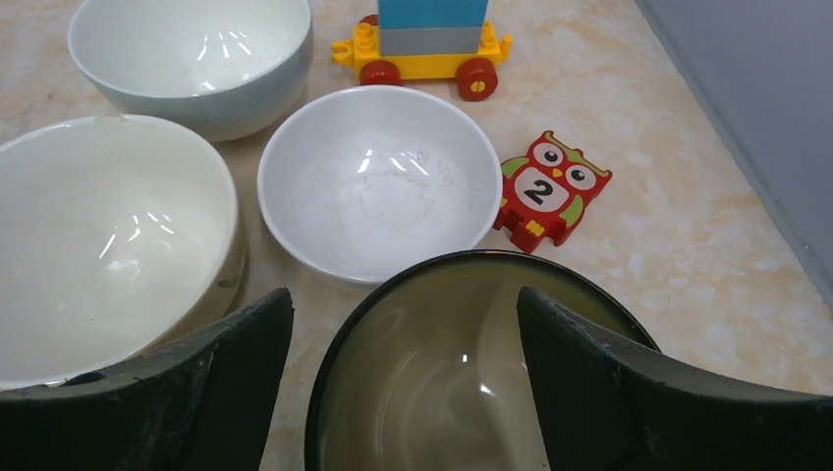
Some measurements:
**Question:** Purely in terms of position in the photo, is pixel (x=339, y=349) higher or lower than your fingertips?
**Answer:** lower

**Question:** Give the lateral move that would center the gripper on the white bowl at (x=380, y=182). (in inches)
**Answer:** left by 0.6 inches

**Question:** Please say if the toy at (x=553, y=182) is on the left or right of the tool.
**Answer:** right

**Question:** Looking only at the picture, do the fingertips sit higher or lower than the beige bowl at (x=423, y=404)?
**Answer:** higher

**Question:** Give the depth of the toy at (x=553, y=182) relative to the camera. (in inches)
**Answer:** 9.5 inches

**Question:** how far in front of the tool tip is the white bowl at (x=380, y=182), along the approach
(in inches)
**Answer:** 4.0 inches

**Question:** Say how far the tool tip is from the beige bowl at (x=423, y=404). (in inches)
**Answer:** 2.6 inches

